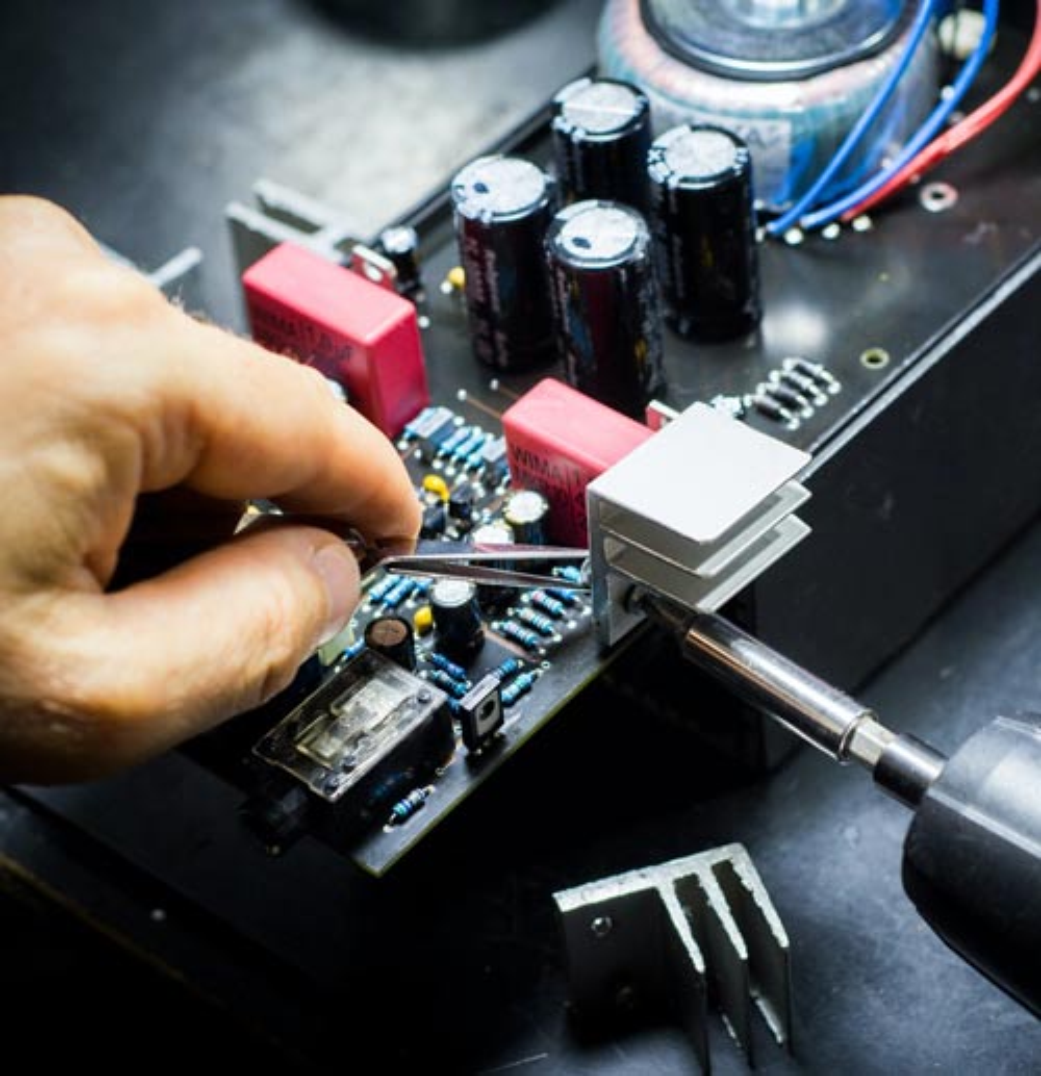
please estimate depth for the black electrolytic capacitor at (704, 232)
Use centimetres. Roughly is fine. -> 51 cm
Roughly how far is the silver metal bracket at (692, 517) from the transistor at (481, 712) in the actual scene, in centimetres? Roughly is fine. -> 5 cm
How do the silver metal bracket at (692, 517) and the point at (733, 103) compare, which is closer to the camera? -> the silver metal bracket at (692, 517)
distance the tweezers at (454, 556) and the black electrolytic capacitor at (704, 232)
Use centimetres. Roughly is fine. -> 7 cm
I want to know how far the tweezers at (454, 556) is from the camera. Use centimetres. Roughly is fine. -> 49 cm
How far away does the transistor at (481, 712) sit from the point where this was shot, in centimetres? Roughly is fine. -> 47 cm
